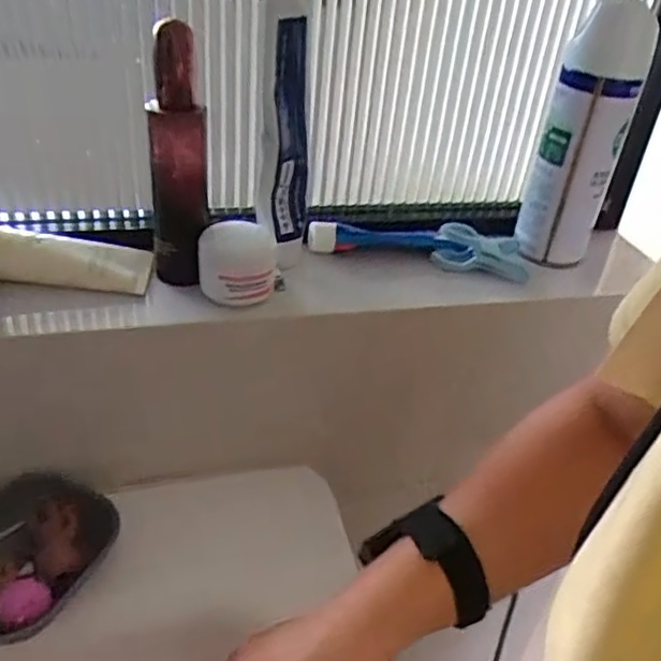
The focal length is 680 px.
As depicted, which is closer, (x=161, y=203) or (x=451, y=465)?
(x=161, y=203)

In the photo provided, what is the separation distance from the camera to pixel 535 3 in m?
0.54

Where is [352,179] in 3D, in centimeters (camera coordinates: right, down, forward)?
(1.9, -13.3, 60.4)

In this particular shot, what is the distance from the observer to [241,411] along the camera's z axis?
557 millimetres

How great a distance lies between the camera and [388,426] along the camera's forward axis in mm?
607

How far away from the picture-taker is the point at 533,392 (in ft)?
2.00

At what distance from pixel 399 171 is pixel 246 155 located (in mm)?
141

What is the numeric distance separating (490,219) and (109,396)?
368mm

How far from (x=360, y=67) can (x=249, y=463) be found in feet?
1.10

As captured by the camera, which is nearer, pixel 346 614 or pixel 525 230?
pixel 346 614

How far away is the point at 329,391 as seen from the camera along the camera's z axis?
0.57m

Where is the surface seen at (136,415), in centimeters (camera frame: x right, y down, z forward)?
(-15.0, 6.6, 53.0)

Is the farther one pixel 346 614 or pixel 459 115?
pixel 459 115

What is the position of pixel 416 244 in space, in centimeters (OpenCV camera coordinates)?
(7.5, -7.4, 59.0)

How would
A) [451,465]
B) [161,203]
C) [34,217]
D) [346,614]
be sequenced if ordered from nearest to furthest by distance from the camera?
1. [346,614]
2. [161,203]
3. [34,217]
4. [451,465]

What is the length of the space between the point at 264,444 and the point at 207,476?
5.4 centimetres

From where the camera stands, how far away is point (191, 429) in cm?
55.4

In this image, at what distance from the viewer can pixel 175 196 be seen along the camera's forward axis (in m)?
0.50

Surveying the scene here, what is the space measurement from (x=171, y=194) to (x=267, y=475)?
0.25 m

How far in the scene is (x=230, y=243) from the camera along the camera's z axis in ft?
1.63

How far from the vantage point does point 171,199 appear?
0.49 meters

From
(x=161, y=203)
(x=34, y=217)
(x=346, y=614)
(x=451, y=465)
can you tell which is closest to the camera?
(x=346, y=614)

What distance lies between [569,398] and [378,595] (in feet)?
0.53
